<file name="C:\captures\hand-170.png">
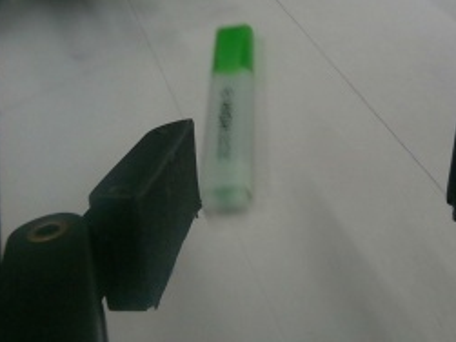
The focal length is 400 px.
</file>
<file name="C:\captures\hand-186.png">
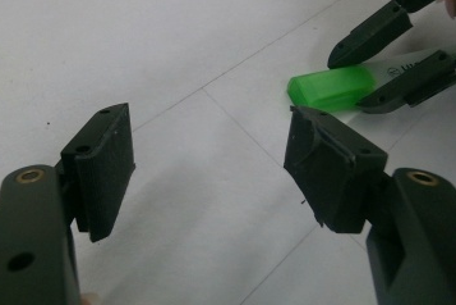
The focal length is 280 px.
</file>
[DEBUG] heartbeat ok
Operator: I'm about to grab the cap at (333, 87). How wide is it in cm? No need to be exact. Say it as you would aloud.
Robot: Two centimetres.
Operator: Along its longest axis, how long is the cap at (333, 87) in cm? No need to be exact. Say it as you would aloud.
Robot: Four centimetres.
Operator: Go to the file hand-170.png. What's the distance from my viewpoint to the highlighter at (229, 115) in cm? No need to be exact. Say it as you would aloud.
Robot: Twenty-one centimetres.
